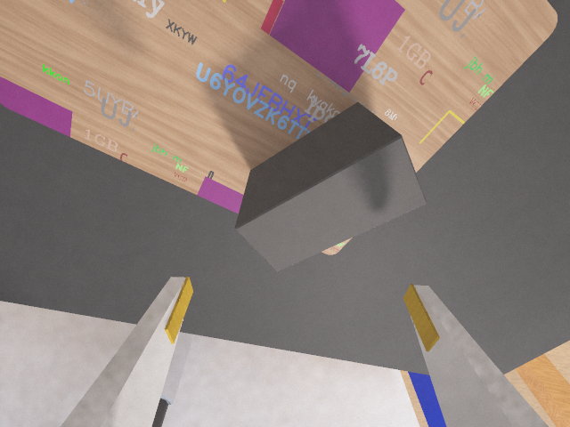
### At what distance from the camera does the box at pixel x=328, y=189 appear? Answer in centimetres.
12.3 centimetres

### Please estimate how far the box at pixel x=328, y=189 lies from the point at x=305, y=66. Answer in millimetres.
93 millimetres

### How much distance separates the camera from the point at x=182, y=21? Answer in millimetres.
148 millimetres

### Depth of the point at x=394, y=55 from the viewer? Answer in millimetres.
158 millimetres

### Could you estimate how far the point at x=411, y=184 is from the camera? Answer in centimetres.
12.2 centimetres

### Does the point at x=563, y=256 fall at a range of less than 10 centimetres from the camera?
nope

